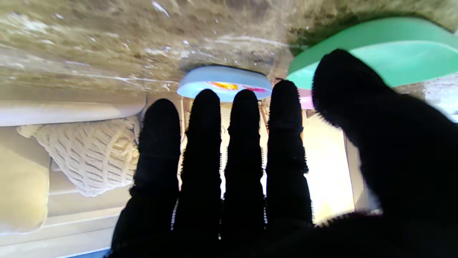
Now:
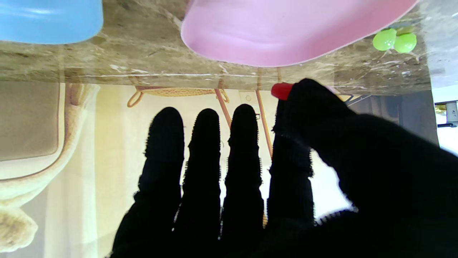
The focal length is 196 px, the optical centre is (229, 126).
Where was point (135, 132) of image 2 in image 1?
hidden
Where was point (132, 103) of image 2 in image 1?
hidden
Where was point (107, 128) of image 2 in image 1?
hidden
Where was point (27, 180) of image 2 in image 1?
hidden
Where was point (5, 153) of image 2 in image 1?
hidden
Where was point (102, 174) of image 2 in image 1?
hidden
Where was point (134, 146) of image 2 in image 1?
hidden
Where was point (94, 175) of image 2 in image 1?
hidden
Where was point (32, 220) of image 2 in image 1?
hidden
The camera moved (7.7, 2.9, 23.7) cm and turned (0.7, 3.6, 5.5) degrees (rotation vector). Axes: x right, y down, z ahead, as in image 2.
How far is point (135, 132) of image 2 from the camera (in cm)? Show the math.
In image 1: hidden, so can't triangulate
Estimated depth ≈ 37.0 cm
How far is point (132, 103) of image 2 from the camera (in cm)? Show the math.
In image 1: hidden, so can't triangulate
Estimated depth ≈ 36.9 cm
